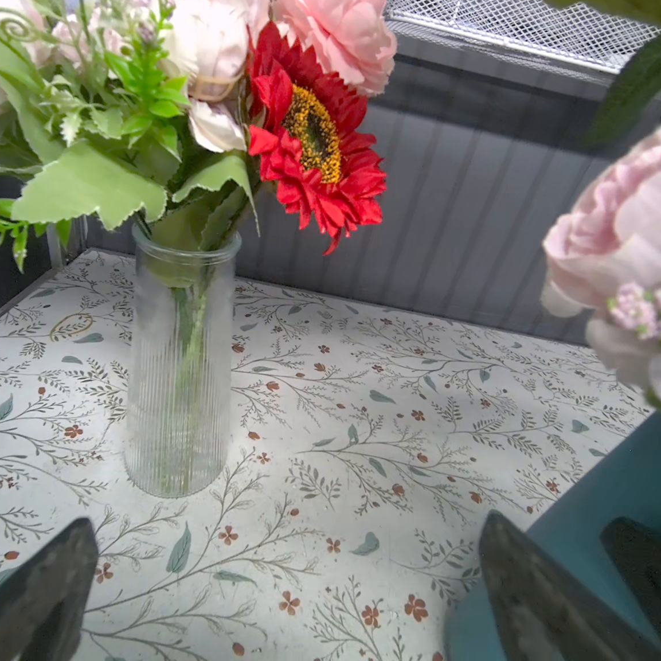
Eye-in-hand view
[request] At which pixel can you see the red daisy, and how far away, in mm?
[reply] [313, 140], 185 millimetres
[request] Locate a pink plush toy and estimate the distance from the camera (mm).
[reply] No pink plush toy visible.
